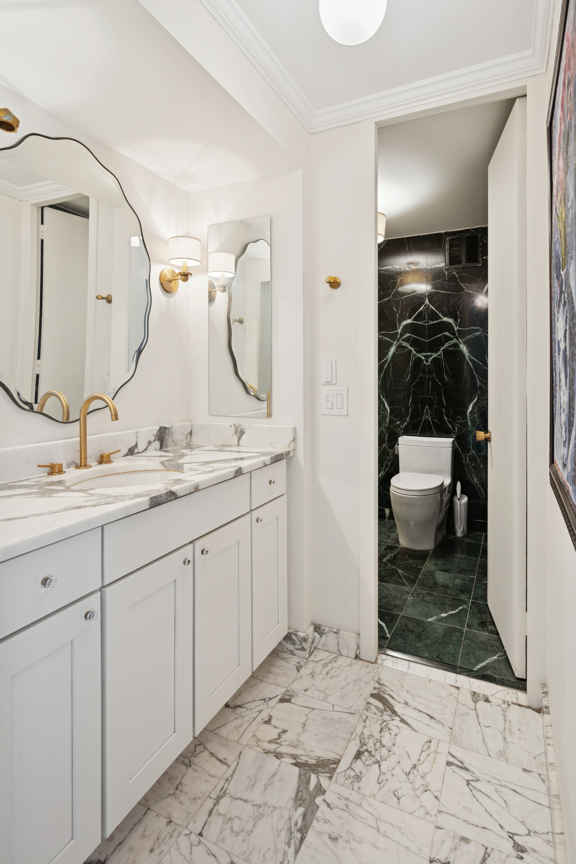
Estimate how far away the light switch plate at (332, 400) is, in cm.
193.8
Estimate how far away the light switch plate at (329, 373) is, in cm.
195.0
